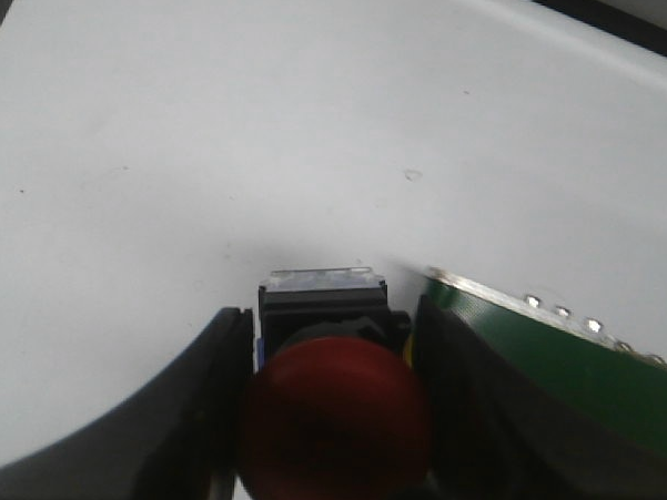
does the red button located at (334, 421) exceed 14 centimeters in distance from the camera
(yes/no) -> No.
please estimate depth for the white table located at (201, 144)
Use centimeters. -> About 28.7 centimeters.
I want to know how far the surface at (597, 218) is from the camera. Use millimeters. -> About 300 millimeters.
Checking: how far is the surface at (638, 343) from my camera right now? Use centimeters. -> About 29.9 centimeters.
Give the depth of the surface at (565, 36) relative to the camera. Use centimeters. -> About 30.3 centimeters.
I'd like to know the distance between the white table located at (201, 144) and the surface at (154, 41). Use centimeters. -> About 6.1 centimeters.
